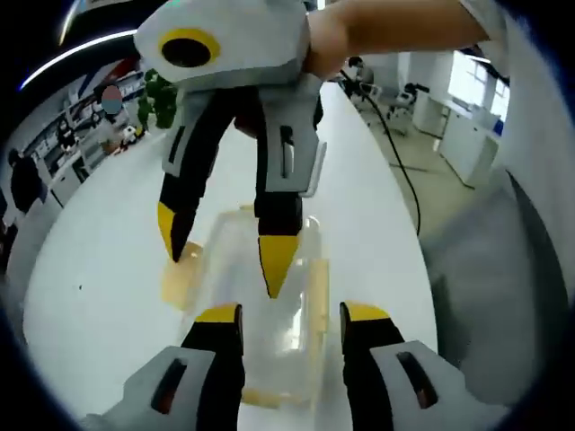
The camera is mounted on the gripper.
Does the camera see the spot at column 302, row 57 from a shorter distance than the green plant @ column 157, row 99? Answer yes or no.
yes
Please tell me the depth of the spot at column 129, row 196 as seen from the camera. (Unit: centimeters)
34.3
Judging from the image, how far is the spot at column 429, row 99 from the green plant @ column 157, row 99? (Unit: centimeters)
357.5
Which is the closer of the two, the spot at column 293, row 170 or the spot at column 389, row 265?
spot at column 293, row 170
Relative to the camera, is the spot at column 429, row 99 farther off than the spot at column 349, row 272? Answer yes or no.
yes
